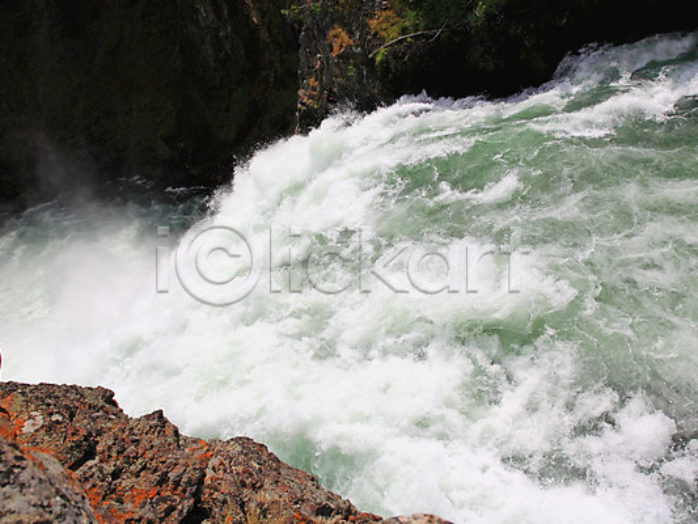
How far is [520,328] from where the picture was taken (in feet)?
19.8

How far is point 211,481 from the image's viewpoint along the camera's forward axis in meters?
3.68

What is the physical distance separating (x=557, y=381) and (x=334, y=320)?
2.77m

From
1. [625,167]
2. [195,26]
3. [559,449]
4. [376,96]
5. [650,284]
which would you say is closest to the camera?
[559,449]

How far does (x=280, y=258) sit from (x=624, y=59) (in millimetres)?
6736

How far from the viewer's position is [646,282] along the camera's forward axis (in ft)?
20.1

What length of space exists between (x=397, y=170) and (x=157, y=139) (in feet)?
28.0

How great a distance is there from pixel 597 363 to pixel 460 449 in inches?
66.3

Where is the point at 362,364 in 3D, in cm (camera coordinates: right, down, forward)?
(15, 119, 634)

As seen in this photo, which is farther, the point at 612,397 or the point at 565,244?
the point at 565,244

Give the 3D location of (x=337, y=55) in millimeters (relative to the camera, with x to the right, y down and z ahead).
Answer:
(-249, -4322, 11459)

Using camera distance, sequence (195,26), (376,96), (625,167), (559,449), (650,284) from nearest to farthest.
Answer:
(559,449)
(650,284)
(625,167)
(376,96)
(195,26)

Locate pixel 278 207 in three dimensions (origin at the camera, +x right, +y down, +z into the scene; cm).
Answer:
(-132, -101, 1019)

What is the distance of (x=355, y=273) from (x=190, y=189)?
26.7ft

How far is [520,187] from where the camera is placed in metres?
7.78

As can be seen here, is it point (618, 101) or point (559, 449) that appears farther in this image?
point (618, 101)

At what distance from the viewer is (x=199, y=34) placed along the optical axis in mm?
13943

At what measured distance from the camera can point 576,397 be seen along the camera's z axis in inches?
210

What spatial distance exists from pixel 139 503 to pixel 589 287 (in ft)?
16.6

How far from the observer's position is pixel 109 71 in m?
15.4

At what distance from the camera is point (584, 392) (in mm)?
5359

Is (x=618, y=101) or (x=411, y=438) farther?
(x=618, y=101)

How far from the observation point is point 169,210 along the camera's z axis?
44.6ft
